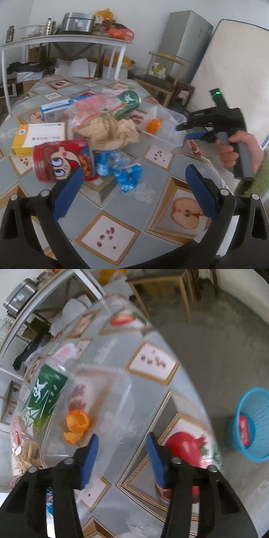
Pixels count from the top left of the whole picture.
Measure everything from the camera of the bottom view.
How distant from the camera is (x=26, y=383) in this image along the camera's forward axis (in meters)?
0.399

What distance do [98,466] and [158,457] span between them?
0.103 m

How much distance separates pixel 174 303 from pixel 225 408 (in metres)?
1.014

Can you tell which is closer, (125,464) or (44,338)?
(125,464)

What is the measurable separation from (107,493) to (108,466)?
1.50 inches

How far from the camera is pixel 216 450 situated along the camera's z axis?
12.4 centimetres

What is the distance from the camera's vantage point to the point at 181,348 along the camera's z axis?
71.1 centimetres

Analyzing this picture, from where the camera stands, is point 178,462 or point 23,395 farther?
point 23,395

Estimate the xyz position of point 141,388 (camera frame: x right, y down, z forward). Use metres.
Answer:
(0.009, -0.019, 0.160)

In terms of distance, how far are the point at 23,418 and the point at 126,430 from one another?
0.199 meters

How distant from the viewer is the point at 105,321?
26.7cm

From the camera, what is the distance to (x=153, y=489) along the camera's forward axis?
112 millimetres

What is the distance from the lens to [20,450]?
15.5 centimetres

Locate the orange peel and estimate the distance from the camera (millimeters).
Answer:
[78,425], 159 millimeters

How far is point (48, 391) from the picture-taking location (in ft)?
0.616

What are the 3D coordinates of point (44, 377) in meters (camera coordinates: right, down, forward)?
(-0.155, -0.048, 0.179)

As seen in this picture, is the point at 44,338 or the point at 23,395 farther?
the point at 44,338

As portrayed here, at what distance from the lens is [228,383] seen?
53.8 centimetres
